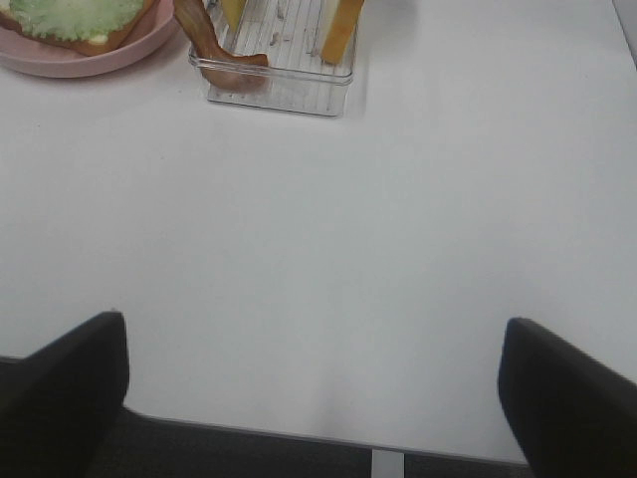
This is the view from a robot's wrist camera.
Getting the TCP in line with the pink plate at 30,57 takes 242 mm to the left and 49 mm up.
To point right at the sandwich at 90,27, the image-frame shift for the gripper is up.
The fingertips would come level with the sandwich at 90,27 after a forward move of 362 mm.
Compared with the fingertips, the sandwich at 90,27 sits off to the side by 187 mm to the left.
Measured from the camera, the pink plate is 435 mm away.
